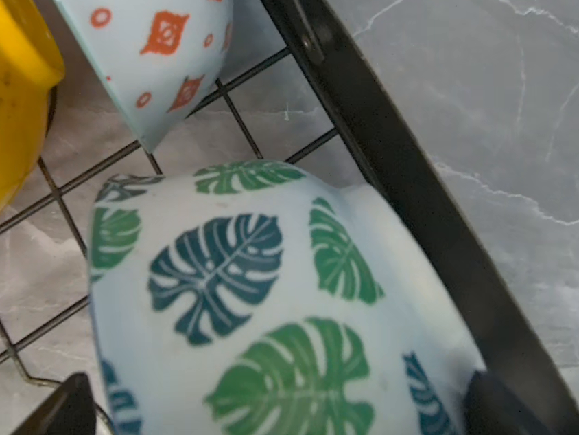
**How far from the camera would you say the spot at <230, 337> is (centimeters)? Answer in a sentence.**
The z-distance from the camera to the spot at <230, 337> is 7.1 centimetres.

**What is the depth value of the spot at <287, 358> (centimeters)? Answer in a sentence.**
The range from the camera to the spot at <287, 358> is 7.1 centimetres.

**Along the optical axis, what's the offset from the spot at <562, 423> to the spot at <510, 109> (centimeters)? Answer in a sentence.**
The distance from the camera to the spot at <510, 109> exceeds that to the spot at <562, 423> by 6.6 centimetres.

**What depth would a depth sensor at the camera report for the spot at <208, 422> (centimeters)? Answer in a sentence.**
Seen from the camera, the spot at <208, 422> lies at a depth of 6.8 centimetres.

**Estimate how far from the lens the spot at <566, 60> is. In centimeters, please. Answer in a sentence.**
From where the picture was taken, the spot at <566, 60> is about 21.1 centimetres away.

